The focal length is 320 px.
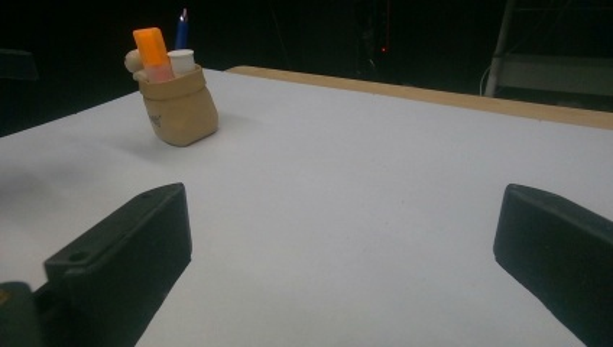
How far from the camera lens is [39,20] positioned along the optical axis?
64.9 centimetres

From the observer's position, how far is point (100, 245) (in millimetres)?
61

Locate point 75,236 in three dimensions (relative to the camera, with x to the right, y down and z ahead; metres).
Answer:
(-0.187, 0.051, 0.253)

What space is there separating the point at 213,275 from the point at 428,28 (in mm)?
1973

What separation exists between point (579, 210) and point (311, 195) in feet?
0.682

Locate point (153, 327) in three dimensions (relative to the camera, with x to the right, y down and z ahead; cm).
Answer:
(-8.7, 8.8, 17.9)

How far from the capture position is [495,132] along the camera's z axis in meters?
0.324

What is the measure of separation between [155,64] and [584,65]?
1.691 m

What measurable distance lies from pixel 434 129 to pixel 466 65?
61.76 inches

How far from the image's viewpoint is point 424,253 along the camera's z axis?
8.03 inches

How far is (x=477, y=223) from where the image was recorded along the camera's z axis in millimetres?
222

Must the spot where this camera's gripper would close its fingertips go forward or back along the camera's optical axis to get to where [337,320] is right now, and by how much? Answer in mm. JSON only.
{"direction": "forward", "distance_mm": 60}

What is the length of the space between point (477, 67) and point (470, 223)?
5.663 ft

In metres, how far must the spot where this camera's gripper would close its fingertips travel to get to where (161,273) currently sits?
0.060

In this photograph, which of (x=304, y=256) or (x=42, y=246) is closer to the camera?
(x=304, y=256)

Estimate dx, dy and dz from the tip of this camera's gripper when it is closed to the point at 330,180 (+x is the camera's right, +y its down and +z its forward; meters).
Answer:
(0.013, -0.001, 0.172)

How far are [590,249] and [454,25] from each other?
74.67 inches

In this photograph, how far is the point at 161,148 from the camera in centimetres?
37.3

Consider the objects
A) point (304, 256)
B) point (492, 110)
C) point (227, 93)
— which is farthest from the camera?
point (227, 93)

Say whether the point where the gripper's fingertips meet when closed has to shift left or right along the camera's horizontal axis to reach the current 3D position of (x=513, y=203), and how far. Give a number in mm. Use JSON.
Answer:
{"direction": "right", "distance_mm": 41}

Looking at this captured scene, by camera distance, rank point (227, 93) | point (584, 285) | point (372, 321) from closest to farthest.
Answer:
1. point (584, 285)
2. point (372, 321)
3. point (227, 93)

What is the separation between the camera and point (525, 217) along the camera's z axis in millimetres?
71

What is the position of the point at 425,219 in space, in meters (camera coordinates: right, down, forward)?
(0.088, 0.034, 0.231)

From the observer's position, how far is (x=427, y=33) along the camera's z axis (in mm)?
1810

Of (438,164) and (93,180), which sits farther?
(93,180)

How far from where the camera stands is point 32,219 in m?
0.278

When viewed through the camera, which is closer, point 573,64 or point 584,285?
point 584,285
